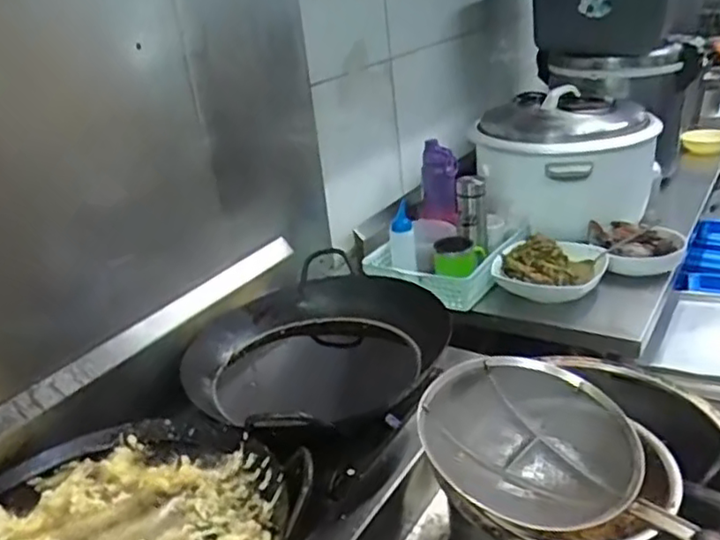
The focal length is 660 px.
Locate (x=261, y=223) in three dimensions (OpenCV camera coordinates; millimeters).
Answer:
(-183, -86, 1237)

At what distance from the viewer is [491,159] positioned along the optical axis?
5.218 feet

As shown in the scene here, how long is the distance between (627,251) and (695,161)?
1.049 m

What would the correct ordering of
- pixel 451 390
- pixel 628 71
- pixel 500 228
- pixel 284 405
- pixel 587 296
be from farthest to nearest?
pixel 628 71
pixel 500 228
pixel 587 296
pixel 284 405
pixel 451 390

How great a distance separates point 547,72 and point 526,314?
0.852 metres

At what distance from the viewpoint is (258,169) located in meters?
1.231

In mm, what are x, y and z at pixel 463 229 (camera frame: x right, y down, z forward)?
(226, -88, 1449)

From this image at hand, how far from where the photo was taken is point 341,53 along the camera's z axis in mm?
1476

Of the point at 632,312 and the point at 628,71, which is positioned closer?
the point at 632,312

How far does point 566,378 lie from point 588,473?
130 millimetres

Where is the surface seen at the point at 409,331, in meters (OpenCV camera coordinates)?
(0.081, 0.100, 1.084)

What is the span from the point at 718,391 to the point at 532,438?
0.735 m

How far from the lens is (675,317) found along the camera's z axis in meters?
1.573

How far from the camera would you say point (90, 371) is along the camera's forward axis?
92.6cm

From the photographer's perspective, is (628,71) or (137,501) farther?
(628,71)

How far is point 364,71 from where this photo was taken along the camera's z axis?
153.9 cm

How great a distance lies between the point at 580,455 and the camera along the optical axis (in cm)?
79.3

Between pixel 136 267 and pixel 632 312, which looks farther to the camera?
pixel 632 312

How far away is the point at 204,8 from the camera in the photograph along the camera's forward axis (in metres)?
1.030

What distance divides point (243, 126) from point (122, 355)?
1.501 feet

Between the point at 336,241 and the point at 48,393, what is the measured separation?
3.334 feet

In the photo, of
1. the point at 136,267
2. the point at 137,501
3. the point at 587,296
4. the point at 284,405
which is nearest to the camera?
the point at 137,501

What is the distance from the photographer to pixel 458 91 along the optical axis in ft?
5.554
